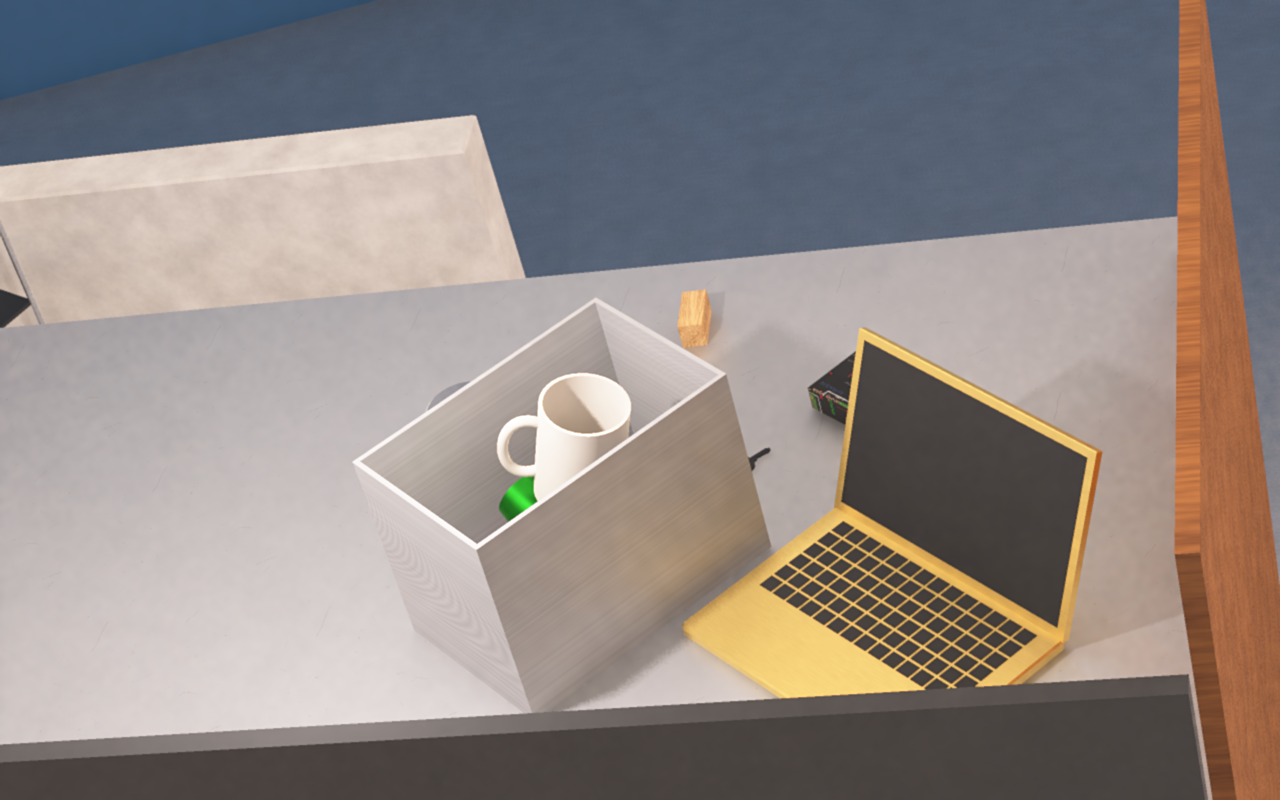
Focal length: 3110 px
The mug seen at (x=570, y=429) appears at a camera distance of 2.95 meters.
The z-distance from the camera to the spot at pixel (x=645, y=314) is 3.37 meters.
The block seen at (x=694, y=318) lies at roughly 3.29 meters from the camera.
In camera coordinates, the laptop seen at (x=919, y=546) has a depth of 2.95 meters.
The spot at pixel (x=1036, y=418) sits 2.81 meters from the camera.
Seen from the camera, the spot at pixel (x=906, y=76) lies at a depth of 4.96 meters.
The spot at pixel (x=783, y=419) lies at roughly 3.18 meters from the camera.
The spot at pixel (x=581, y=471) is at a depth of 2.83 meters.
